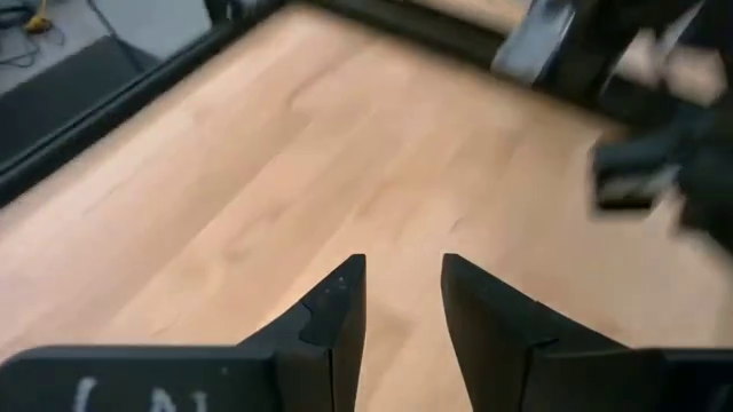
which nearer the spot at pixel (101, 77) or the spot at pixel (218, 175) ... The spot at pixel (218, 175).
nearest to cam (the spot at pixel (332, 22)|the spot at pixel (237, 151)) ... The spot at pixel (237, 151).
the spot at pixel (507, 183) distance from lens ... 34 cm.
